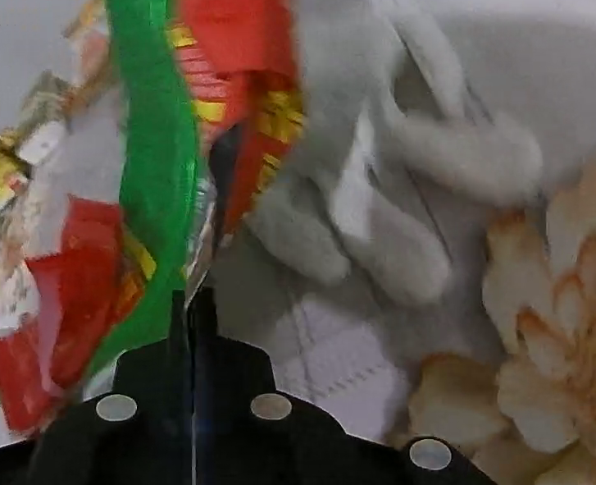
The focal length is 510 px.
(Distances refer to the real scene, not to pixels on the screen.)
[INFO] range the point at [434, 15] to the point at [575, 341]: 13.3cm
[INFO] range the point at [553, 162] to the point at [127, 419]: 13.5cm
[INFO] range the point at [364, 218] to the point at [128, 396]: 11.9cm
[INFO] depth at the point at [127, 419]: 7.6cm
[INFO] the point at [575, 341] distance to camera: 12.5cm
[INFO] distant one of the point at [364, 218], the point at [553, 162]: the point at [364, 218]
